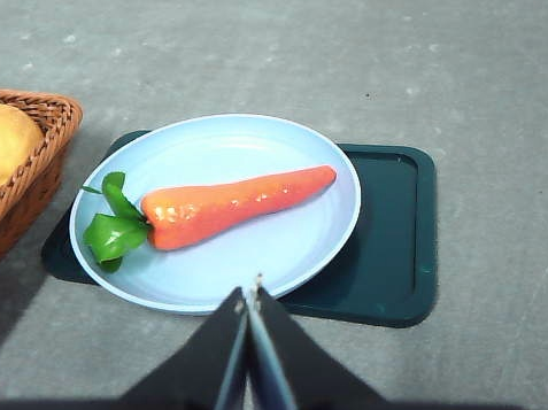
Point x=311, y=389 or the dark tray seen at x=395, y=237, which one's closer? The closer one is point x=311, y=389.
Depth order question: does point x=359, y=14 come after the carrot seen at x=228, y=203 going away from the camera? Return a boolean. true
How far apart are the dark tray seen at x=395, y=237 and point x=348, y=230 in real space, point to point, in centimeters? They're about 4.9 cm apart.
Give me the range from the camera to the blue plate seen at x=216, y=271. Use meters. The depth is 0.338 m.
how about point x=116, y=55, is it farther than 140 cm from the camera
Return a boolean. false
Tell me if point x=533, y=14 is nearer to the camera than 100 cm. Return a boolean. true
